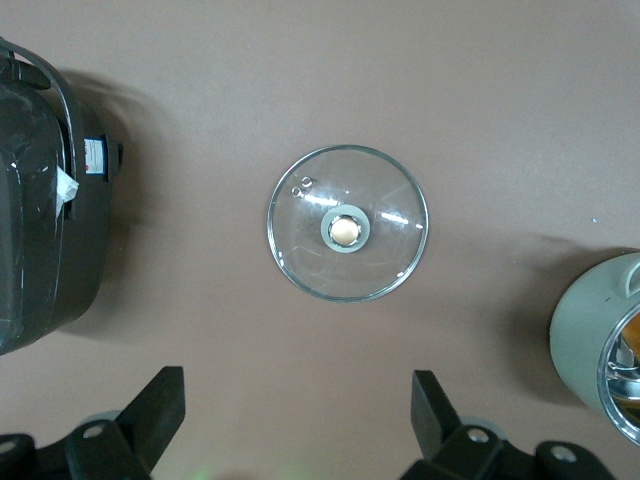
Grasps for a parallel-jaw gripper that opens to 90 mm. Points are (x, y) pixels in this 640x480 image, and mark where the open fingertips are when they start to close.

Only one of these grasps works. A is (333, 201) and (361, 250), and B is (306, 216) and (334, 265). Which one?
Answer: A

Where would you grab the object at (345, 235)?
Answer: [[314, 226], [376, 228]]

